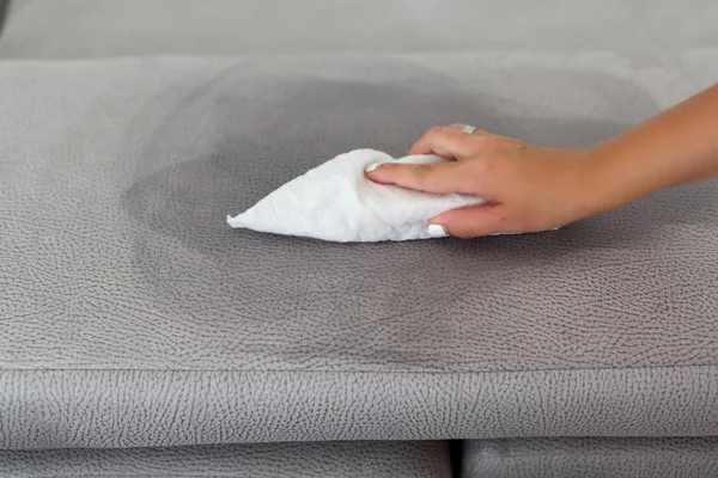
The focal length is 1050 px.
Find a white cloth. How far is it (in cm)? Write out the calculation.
Position in the image: (350, 204)
Opposite edges: (227, 219), (479, 197)
Size in the image = √((479 − 227)² + (219 − 197)²) = 253 px
Real size ≈ 17.0 cm
Distance from the camera = focal length × real size / size in the image = 1050 × 17.0 / 253 = 70.6 cm
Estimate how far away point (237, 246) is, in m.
0.718
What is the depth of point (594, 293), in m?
0.686
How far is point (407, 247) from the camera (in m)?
0.717
